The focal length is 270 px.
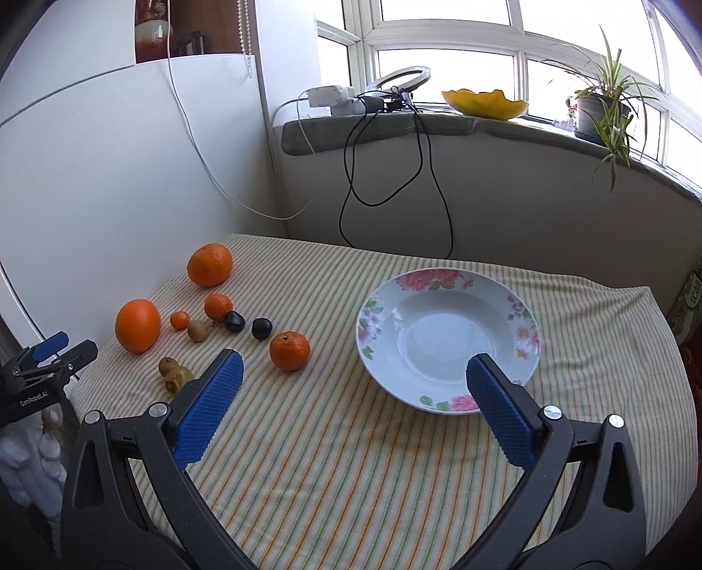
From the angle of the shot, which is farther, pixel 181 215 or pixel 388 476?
pixel 181 215

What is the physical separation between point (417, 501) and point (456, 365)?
0.528 feet

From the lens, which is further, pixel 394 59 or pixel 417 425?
pixel 394 59

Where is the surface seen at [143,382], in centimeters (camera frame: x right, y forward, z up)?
(-30.9, 28.8, -15.7)

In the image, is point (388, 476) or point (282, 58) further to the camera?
point (282, 58)

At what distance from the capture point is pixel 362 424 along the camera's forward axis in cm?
24.6

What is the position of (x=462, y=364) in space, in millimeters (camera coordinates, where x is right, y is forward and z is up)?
(129, 283, -102)

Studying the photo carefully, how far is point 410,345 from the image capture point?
1.057 feet

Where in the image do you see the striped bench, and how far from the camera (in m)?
(351, 461), 0.214 m

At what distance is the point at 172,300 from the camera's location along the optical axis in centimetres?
44.3

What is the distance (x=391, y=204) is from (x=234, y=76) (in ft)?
1.574

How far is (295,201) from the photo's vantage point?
0.681 metres

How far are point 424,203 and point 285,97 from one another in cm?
47.9

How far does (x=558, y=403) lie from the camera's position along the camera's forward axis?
0.713ft

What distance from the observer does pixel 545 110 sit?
79.9cm

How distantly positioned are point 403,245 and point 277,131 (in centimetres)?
44.0

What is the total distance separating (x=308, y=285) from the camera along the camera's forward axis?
442 mm

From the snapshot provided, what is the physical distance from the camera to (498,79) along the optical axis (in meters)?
0.825
